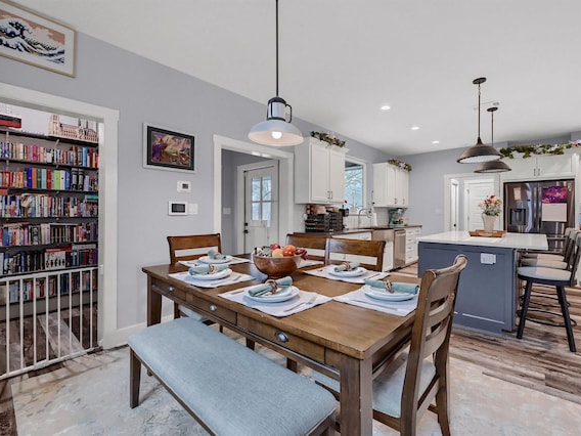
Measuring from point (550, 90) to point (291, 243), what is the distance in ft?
11.9

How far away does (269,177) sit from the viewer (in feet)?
15.8

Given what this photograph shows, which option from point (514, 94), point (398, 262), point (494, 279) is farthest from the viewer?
point (398, 262)

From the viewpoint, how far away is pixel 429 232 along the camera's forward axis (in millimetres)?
6612

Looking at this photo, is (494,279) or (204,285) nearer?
(204,285)

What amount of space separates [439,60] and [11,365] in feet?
14.8

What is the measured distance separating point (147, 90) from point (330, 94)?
2.03 metres

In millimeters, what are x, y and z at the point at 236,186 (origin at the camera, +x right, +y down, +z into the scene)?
(-994, -579, 5403)

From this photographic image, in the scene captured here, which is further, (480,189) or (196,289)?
(480,189)

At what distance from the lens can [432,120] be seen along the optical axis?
4.44 m

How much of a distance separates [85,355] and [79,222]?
210 centimetres

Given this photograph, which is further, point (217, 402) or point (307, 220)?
point (307, 220)

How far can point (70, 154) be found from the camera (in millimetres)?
3763

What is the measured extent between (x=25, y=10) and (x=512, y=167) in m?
6.76

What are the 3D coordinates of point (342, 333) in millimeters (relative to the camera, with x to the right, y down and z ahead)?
(172, 381, 949)

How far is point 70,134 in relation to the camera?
3.76 meters

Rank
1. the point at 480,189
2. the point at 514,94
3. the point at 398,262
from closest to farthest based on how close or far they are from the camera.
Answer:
the point at 514,94 < the point at 398,262 < the point at 480,189

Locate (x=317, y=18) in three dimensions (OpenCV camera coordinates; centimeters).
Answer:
(21, -152, 219)

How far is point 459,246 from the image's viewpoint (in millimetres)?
2989

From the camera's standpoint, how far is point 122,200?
2.65m

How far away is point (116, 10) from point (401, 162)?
589 cm

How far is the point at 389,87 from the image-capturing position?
333cm

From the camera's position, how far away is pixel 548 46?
96.7 inches
